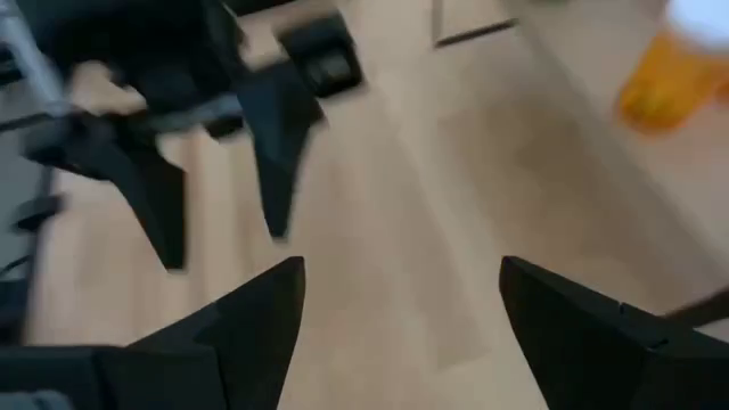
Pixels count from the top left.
Which of the gripper's sides, right or left, faces away from the bottle at pixel x=679, y=75 from the wrist camera's view? left
If the gripper sweeps from the far right of the camera view to the far left, does it pass the bottle at pixel x=679, y=75 before or after passing its current position? before
